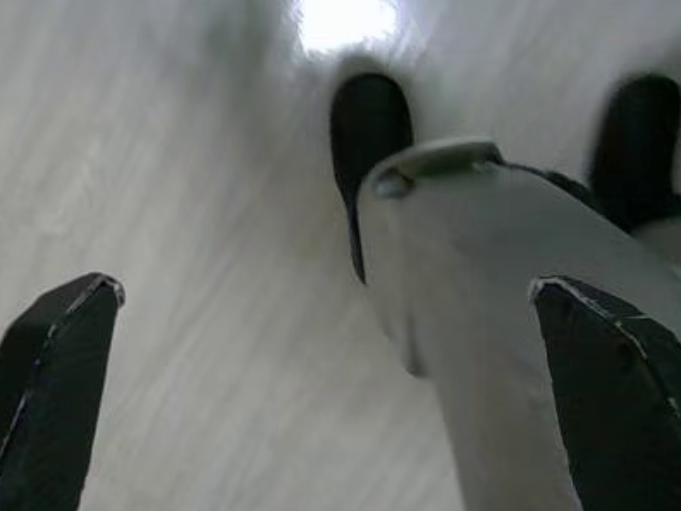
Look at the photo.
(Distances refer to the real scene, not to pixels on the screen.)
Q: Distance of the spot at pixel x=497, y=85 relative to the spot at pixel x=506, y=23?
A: That's roughly 4.9 cm.
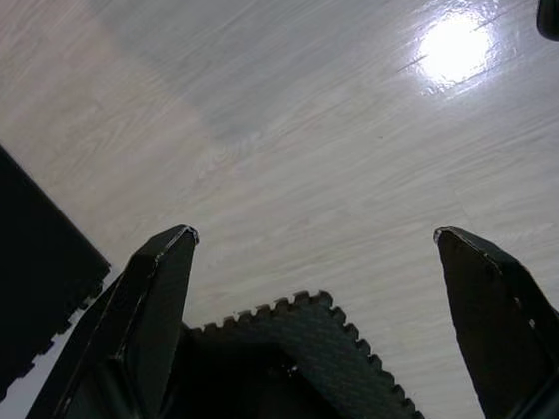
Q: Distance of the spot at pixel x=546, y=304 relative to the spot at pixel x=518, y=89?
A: That's roughly 54.2 cm.
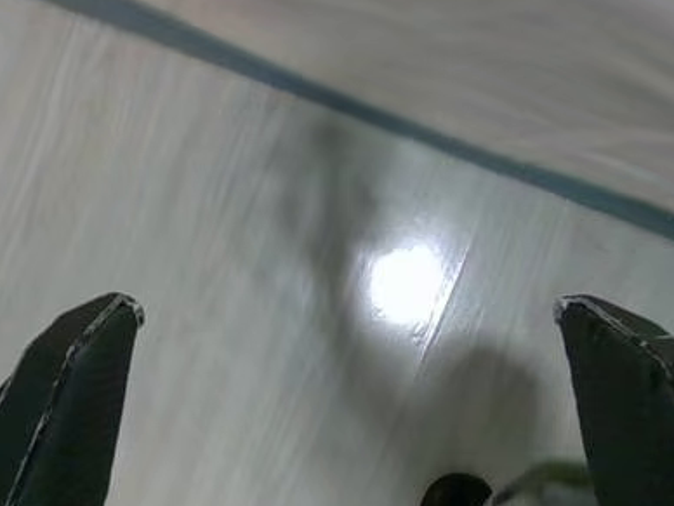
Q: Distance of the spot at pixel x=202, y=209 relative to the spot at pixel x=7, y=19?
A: That's roughly 25.2 cm.
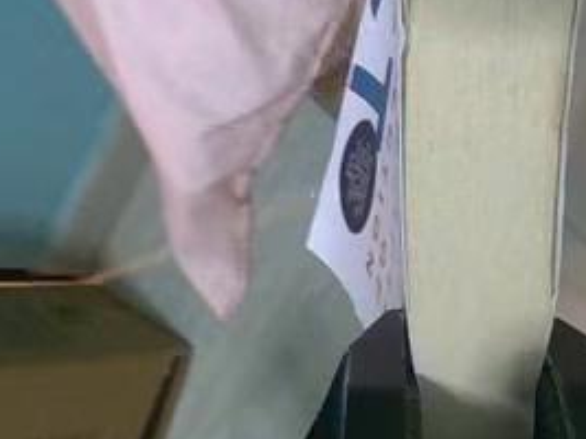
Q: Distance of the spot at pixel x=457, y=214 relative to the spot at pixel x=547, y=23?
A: That's roughly 1.8 cm.
